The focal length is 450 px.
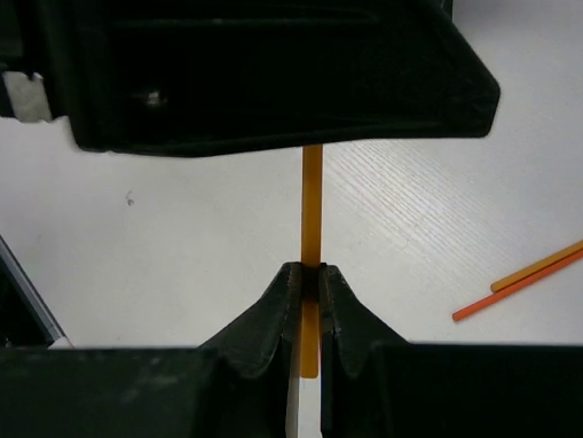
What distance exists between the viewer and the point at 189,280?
443mm

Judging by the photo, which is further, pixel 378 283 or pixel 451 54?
pixel 378 283

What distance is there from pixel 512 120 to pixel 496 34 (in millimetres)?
98

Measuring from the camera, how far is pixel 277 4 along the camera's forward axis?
83mm

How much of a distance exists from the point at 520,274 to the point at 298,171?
22.0 centimetres

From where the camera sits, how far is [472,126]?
98mm

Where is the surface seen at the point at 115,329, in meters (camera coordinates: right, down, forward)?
(-0.173, 0.108, 0.450)

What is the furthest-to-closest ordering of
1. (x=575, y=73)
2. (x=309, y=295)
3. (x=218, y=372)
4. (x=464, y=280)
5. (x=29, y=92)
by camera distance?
(x=575, y=73) > (x=464, y=280) > (x=309, y=295) > (x=29, y=92) > (x=218, y=372)

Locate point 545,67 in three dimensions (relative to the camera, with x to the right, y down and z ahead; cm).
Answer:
(23.8, -14.2, 40.7)

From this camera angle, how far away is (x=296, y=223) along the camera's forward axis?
43.0 centimetres

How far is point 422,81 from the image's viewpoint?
9.3cm

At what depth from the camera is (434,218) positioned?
15.49 inches

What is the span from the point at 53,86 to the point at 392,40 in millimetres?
64

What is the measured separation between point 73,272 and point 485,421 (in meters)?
0.518

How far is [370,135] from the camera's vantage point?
0.324 feet

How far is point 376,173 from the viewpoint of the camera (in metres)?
0.423

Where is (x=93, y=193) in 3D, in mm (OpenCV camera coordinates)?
(-221, -29, 512)

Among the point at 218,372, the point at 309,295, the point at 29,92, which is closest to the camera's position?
the point at 218,372

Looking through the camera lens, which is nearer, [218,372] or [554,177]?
[218,372]

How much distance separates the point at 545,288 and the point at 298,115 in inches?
13.21

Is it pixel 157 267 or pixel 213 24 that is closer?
pixel 213 24

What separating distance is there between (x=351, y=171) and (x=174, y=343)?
0.232 m

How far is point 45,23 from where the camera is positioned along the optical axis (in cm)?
7.3
